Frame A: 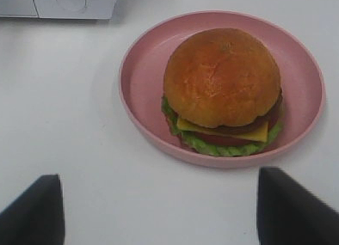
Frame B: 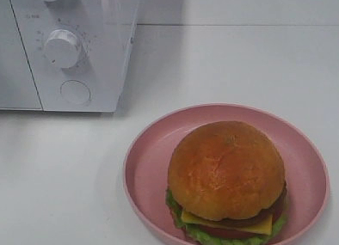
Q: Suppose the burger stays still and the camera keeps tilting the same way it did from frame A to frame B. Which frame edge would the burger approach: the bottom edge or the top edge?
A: the bottom edge
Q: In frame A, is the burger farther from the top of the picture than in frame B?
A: no
